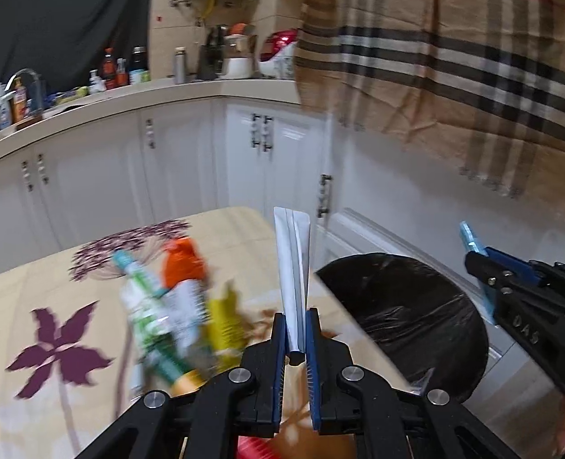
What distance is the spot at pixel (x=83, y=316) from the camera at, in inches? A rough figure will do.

8 in

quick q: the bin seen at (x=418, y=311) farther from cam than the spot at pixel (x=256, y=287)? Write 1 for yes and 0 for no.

1

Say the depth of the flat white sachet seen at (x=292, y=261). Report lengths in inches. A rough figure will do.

6 in

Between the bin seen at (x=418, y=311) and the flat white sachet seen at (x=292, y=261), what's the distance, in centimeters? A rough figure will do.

35 cm

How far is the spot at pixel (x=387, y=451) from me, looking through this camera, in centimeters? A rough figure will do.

4 cm

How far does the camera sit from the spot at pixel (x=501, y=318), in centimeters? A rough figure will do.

9 cm

